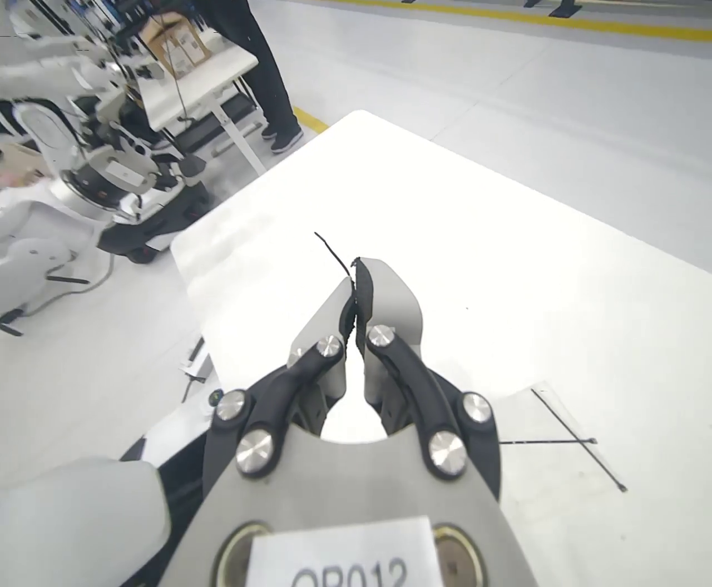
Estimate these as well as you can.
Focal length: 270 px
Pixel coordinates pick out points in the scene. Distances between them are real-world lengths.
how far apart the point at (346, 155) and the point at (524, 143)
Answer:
As the crow flies, the point at (346, 155) to the point at (524, 143) is 3.8 feet.
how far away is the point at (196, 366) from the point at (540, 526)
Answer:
A string stretched from the point at (540, 526) to the point at (196, 366) would measure 4.1 feet.
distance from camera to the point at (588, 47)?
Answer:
The distance from the camera to the point at (588, 47) is 4.6 feet.
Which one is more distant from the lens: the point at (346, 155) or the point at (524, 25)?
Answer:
In terms of distance to the camera, between the point at (346, 155) and the point at (524, 25) the larger belongs to the point at (524, 25).
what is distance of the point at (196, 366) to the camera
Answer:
The z-distance from the camera to the point at (196, 366) is 3.6 feet.
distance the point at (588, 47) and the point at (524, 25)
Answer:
The distance from the point at (588, 47) to the point at (524, 25) is 1.5 feet.
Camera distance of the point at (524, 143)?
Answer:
The point at (524, 143) sits 4.1 feet from the camera.
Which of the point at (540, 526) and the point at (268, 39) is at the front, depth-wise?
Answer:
For the point at (540, 526) versus the point at (268, 39), closer to the camera is the point at (540, 526).
